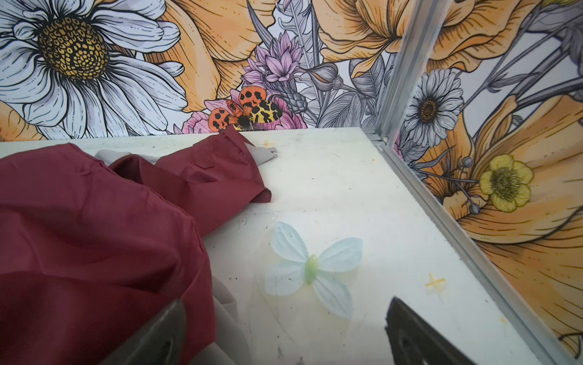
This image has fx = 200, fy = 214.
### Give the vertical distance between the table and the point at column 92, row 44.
about 5.2 inches

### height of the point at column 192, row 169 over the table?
about 1.1 inches

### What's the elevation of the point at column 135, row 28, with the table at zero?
about 6.0 inches

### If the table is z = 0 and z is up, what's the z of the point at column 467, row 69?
about 4.9 inches

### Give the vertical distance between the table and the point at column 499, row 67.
about 5.4 inches

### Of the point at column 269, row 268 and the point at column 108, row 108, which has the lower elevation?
the point at column 269, row 268

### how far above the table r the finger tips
about 3.8 inches

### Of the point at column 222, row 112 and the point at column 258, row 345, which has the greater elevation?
the point at column 222, row 112

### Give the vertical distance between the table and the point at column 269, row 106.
about 1.3 inches

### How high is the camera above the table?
about 7.8 inches

